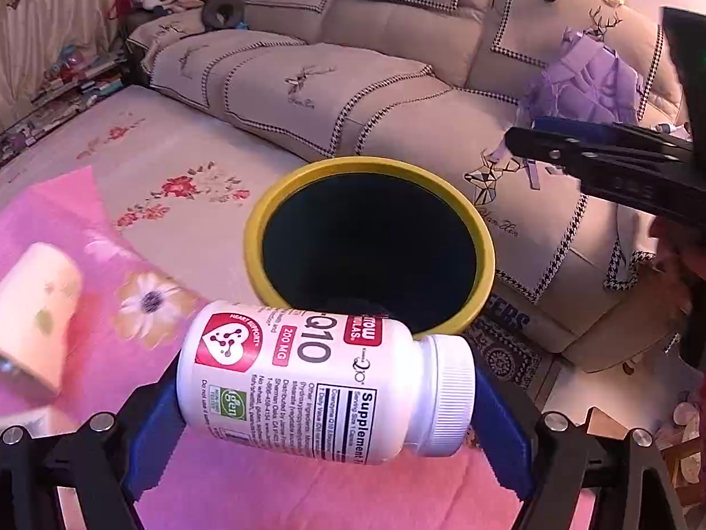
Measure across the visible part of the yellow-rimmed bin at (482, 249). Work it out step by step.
Physical size ≈ 24.1 cm
Edge pixels: (249, 215), (494, 267)
Size in pixels = √((494 - 249)² + (267 - 215)²) = 250 px
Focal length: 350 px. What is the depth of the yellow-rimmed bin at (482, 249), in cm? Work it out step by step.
Depth = focal length · physical size / size in pixels = 350 · 24.1 / 250 = 33.7 cm
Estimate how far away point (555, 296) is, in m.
0.69
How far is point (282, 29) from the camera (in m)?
1.50
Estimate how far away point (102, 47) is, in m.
1.78
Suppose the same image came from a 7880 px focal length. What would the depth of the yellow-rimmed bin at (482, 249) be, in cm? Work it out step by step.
Depth = focal length · physical size / size in pixels = 7880 · 24.1 / 250 = 759.6 cm
